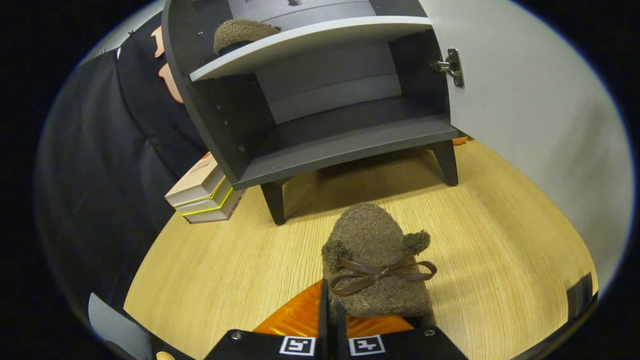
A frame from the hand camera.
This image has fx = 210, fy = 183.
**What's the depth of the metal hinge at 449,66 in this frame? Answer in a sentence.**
I'd say 167 mm.

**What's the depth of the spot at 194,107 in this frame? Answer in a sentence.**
I'd say 204 mm.

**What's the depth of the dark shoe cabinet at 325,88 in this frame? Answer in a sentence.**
I'd say 461 mm.

